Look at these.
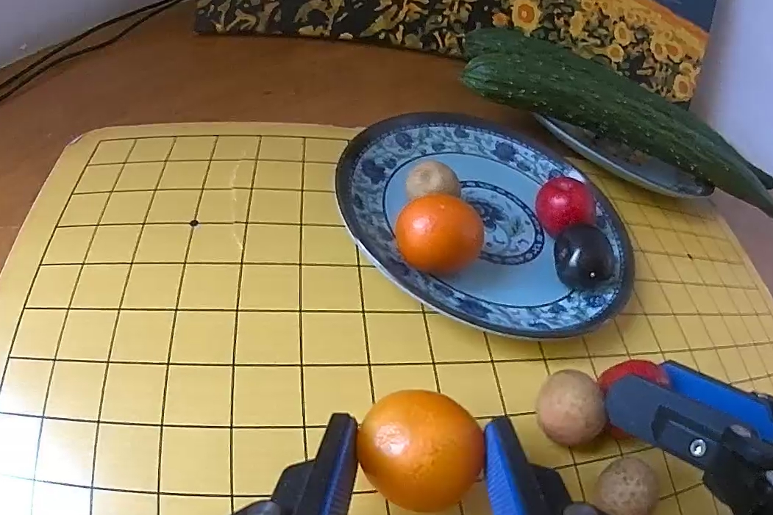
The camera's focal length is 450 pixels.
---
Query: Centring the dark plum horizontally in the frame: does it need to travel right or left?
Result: left
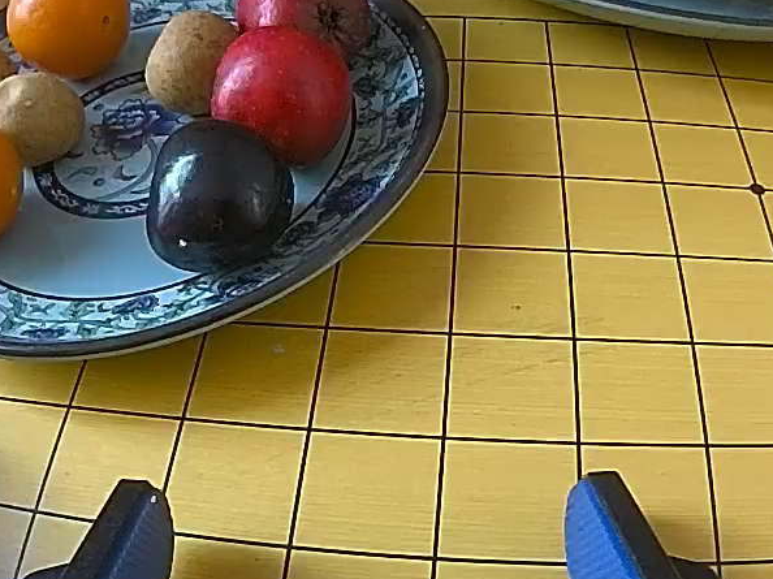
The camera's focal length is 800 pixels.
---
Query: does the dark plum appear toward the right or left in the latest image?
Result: left
